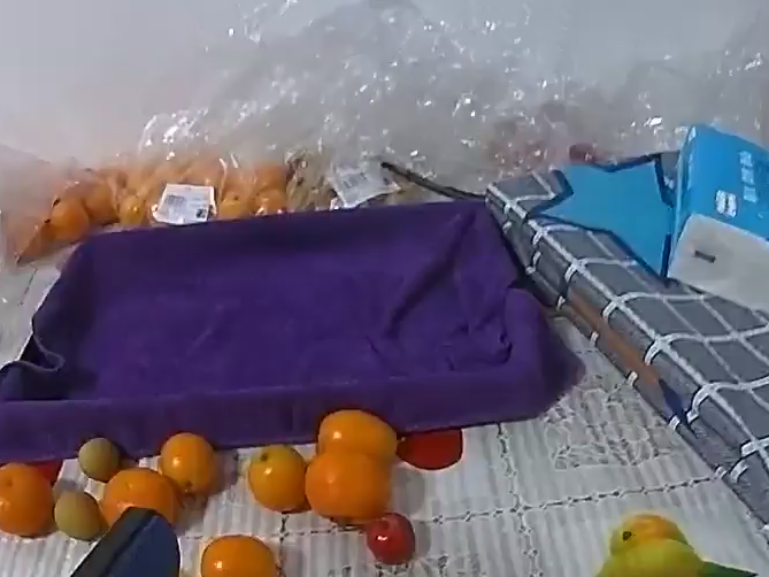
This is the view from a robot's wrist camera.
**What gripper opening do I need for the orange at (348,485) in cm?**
4.2 cm

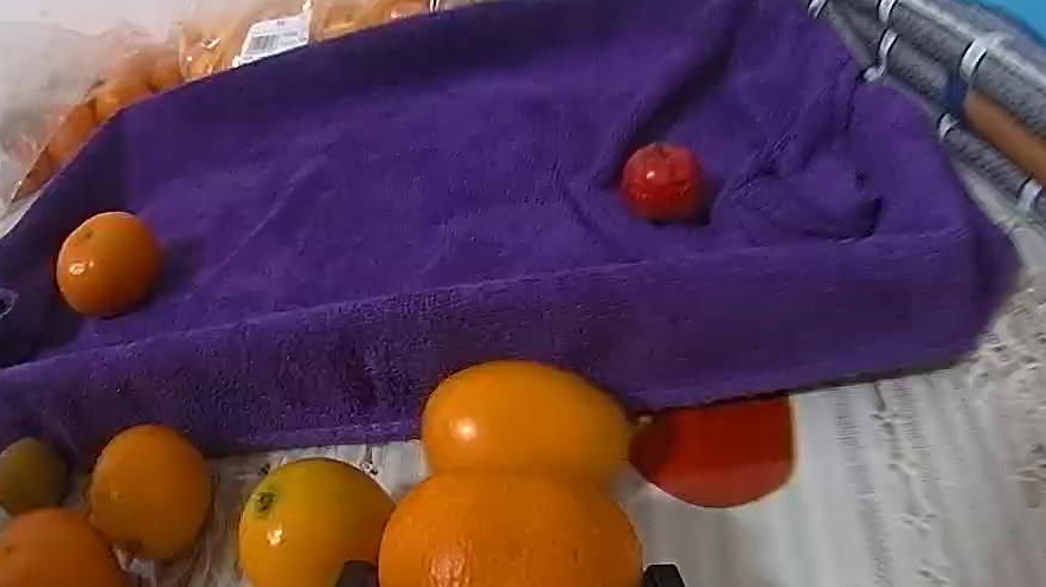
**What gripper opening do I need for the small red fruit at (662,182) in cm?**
2.3 cm

